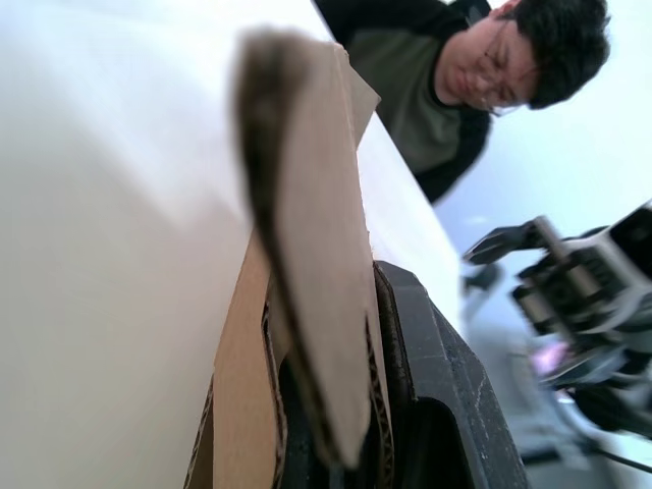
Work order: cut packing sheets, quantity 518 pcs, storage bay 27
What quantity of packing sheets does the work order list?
The work order lists 518 pcs.
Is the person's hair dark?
Yes, it's dark.
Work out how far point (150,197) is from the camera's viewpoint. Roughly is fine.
Its depth is about 0.16 metres.
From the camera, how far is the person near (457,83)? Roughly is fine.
It's 0.81 metres away.
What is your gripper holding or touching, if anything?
It appears to be touching a piece of brown cardboard.
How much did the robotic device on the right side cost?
Can't tell from the photo.
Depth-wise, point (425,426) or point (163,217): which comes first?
Point (425,426), it seems.
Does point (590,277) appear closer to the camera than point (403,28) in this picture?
Yes
